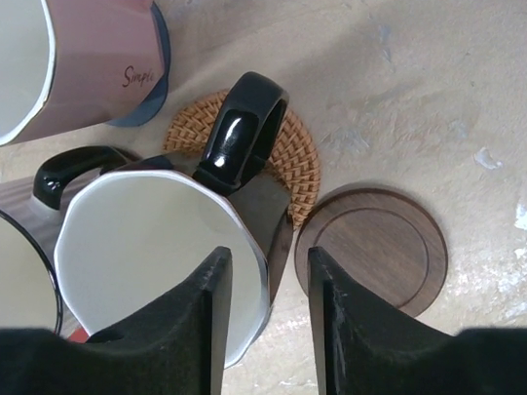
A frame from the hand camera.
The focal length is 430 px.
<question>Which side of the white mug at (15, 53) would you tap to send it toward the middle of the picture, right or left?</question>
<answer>left</answer>
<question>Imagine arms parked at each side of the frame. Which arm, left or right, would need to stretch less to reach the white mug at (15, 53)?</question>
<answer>left</answer>
